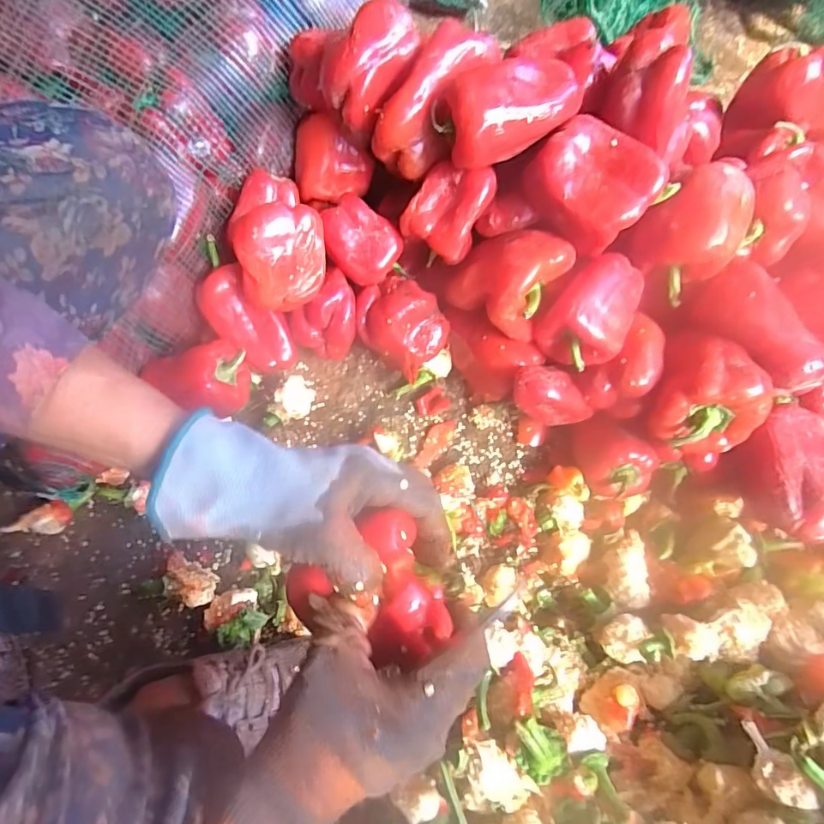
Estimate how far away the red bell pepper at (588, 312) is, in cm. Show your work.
Opposite edges: (625, 257), (550, 360)
Real size ≈ 11.2 cm
Apparent size = √((625 − 550)² + (360 − 257)²) = 127 px
Focal length ≈ 490 px
Distance = focal length × real size / apparent size = 490 × 11.2 / 127 = 43.2 cm
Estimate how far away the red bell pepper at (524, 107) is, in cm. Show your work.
Opposite edges: (446, 97), (583, 97)
Real size ≈ 10.5 cm
Apparent size = 583 − 446 = 137 px
Distance = focal length × real size / apparent size = 490 × 10.5 / 137 = 37.6 cm
